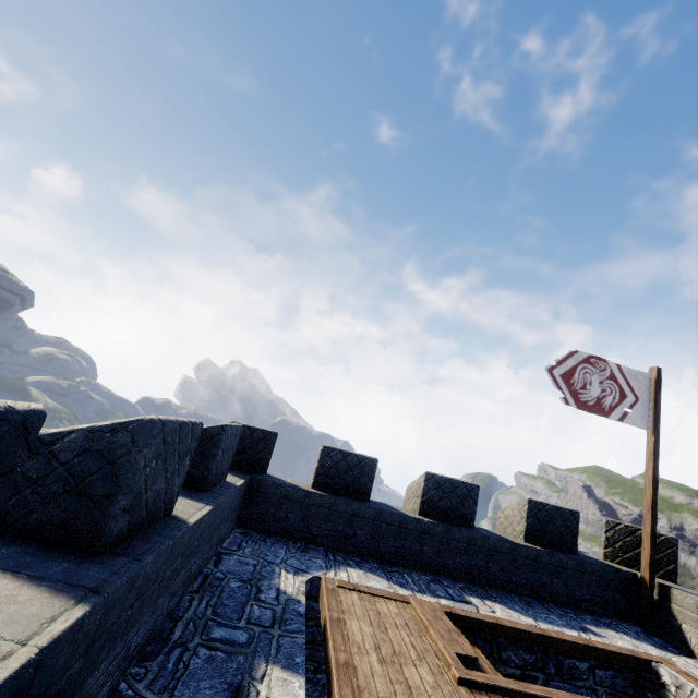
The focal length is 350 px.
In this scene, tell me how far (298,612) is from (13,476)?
4.22 metres

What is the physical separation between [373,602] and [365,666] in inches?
66.4

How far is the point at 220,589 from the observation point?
4520 millimetres

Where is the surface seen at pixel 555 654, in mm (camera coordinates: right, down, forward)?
(3544, 5246, 5984)

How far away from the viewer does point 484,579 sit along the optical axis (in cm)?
750

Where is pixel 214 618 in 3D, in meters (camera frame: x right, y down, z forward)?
(-1.49, 2.98, 3.85)

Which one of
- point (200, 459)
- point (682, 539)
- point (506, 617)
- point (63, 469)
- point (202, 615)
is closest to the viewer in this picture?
point (63, 469)

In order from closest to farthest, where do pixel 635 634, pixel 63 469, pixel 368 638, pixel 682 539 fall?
pixel 63 469, pixel 368 638, pixel 635 634, pixel 682 539

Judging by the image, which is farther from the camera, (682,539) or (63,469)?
(682,539)

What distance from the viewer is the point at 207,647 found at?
3375mm

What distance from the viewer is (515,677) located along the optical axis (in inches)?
230

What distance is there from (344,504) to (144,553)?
5.37m

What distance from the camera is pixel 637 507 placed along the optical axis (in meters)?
79.1

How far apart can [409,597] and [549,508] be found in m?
4.56

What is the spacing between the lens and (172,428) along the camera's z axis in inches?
120

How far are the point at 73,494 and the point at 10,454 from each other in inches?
55.0

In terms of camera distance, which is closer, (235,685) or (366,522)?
(235,685)

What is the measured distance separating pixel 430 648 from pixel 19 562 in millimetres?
4567

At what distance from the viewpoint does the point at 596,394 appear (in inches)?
323

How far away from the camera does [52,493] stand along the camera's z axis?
246 centimetres

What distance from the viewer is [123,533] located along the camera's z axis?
2.65 m

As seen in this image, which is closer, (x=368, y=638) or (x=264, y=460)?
(x=368, y=638)

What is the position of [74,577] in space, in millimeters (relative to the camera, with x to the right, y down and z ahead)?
(-1647, 1372, 2096)
